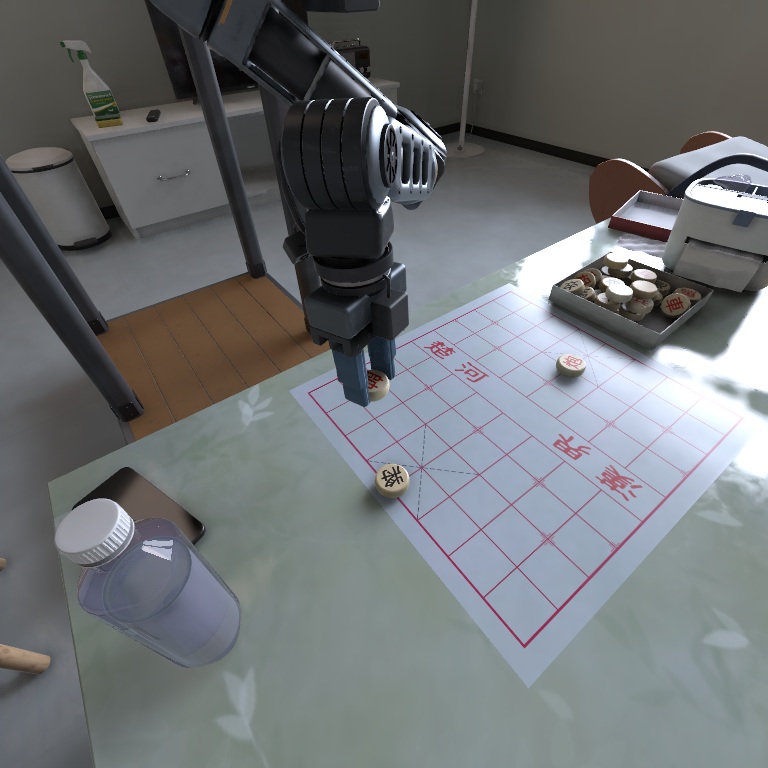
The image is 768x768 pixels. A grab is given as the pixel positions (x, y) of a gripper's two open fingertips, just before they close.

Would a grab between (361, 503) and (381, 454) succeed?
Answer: No

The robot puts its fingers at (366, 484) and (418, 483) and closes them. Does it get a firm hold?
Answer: Yes

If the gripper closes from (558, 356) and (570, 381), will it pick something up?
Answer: Yes

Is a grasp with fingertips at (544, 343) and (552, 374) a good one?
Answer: No

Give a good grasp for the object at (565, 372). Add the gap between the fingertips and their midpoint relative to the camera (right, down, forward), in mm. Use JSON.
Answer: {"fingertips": [[548, 361], [591, 375]], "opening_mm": 61, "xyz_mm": [277, -23, 605]}

